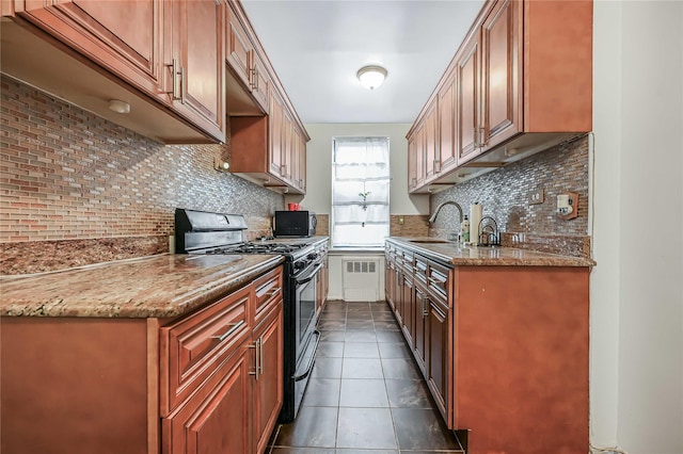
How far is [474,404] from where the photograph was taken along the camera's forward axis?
57.8 inches

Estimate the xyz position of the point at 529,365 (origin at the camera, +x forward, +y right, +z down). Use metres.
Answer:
(1.45, 0.89, 0.66)

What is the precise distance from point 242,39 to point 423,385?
2514 mm

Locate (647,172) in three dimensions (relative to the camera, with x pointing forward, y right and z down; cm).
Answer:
(131, 131, -24)

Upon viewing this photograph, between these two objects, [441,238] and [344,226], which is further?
[344,226]

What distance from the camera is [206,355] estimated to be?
2.74 ft

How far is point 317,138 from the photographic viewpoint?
450cm

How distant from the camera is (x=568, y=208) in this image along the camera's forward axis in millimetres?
1560

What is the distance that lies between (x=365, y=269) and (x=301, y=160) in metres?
1.72

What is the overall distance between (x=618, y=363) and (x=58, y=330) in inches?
83.4

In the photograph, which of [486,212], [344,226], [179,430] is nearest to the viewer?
[179,430]

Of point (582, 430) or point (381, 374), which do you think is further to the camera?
point (381, 374)

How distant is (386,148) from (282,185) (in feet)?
5.88

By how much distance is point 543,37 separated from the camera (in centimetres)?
142

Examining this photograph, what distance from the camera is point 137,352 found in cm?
67

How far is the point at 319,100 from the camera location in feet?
12.1

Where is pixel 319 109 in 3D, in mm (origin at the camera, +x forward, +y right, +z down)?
(3930, -281, -1515)

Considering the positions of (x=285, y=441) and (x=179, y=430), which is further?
(x=285, y=441)

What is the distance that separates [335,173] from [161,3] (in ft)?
11.3

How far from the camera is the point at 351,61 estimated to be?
279 centimetres

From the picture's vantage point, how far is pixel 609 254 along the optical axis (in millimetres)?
1440

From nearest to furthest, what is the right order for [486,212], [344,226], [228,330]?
[228,330] < [486,212] < [344,226]

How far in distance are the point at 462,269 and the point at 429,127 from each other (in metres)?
2.07
